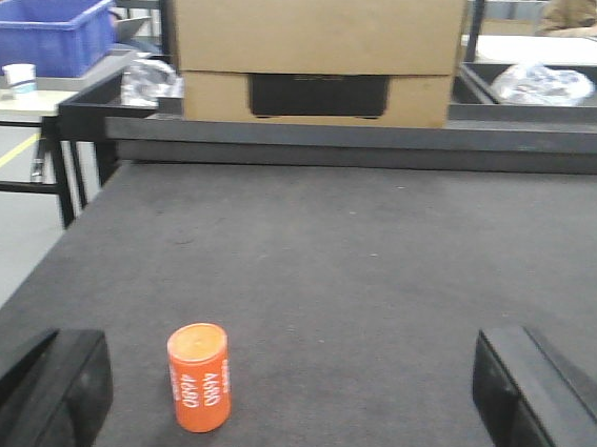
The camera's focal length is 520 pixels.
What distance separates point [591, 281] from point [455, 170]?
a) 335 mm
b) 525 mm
a

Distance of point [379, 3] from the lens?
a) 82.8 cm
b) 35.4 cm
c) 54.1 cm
a

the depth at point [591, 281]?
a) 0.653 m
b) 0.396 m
a

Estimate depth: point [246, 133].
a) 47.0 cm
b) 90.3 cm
b

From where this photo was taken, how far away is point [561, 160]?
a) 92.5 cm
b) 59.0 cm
a

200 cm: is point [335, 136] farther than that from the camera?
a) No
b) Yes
a

